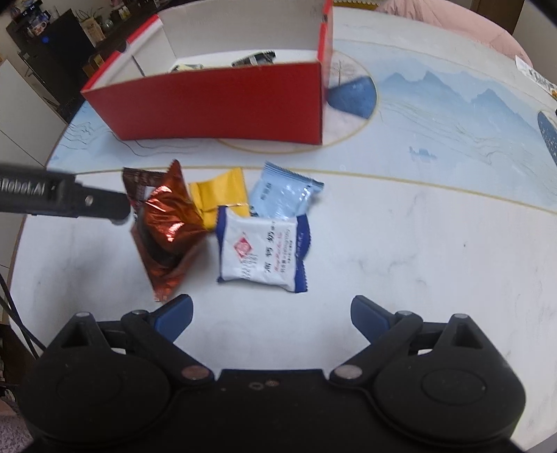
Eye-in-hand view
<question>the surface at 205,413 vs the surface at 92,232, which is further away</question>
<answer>the surface at 92,232</answer>
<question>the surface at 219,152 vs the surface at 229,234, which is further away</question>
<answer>the surface at 219,152</answer>
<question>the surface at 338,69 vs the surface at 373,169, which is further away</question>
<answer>the surface at 338,69</answer>
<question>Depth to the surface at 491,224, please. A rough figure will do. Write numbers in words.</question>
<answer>eight inches</answer>
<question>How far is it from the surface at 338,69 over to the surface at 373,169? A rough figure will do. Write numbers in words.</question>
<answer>seven inches</answer>
